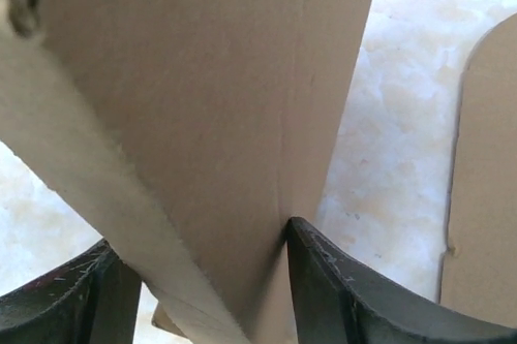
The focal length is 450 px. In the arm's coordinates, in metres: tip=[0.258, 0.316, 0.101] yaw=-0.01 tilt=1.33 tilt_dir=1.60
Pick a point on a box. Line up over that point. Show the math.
Box: pixel (223, 122)
Where the gripper would land: (241, 281)
Gap right in the image ≈ 0.012 m, after correcting for the viewing angle (in raw pixels, the point is left of the landing spot)
Gap up in the image ≈ -0.006 m, after correcting for the viewing angle (in raw pixels, the point is above the landing spot)
Image right, in the arm's axes = (cos(yaw), sin(yaw)) = (cos(-0.01), sin(-0.01)) = (1.000, -0.010)
Image up, in the arm's axes = (-sin(yaw), cos(yaw)) = (0.010, 1.000)
Move = gap right × image right + gap up × image up = 0.012 × (1.000, -0.010) + (-0.006) × (0.010, 1.000) = (0.012, -0.006) m
Goal = tip + move = (0.258, 0.316) + (0.012, -0.006) = (0.270, 0.310) m
Length of the move = √(0.012² + (-0.006)²) = 0.013 m
Lined up to begin with (within 0.02 m)? 0.013 < 0.02, so yes
